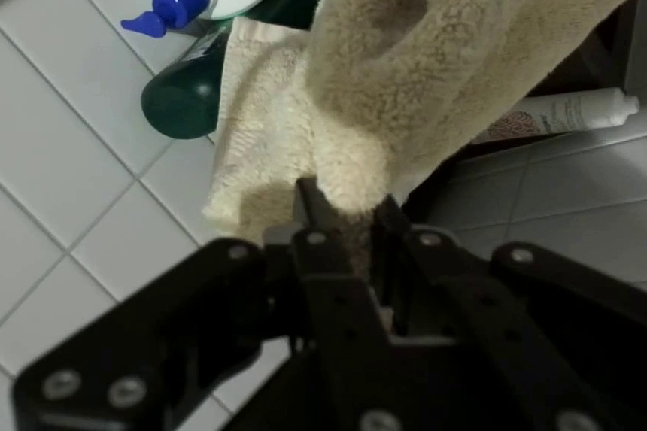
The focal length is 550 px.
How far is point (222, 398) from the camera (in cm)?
41.1
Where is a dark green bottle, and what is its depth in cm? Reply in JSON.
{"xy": [182, 91], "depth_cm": 36.1}
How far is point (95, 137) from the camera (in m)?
0.389
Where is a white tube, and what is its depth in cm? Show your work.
Position in the image: (587, 110)
Edge pixels: (552, 95), (556, 133)
Span in the image = √((556 − 552)² + (133 − 95)²) = 38 px
Physical span ≈ 3.3 cm
Depth = focal length × physical span / span in the image = 550 × 3.3 / 38 = 47.8 cm
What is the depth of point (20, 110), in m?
0.363
